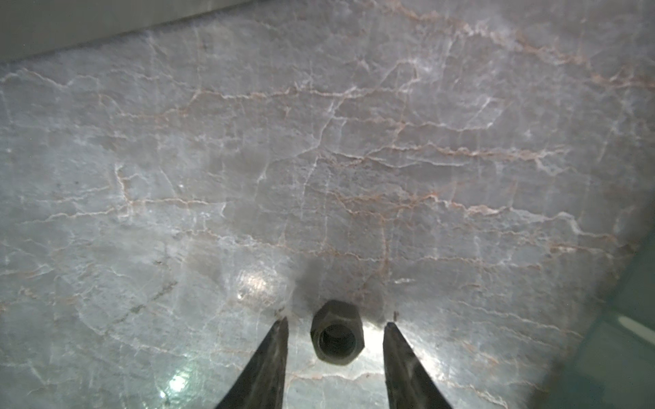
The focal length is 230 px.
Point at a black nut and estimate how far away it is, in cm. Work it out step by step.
Pixel: (337, 331)
Opposite edges: (311, 336), (362, 329)
Size in pixels = √((362 - 311)² + (336 - 329)²) = 51 px
True size ≈ 2.1 cm
Distance = focal length · true size / size in pixels = 230 · 2.1 / 51 = 9.5 cm
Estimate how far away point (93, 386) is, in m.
0.12
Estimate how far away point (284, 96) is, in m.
0.09
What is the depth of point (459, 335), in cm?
10.3
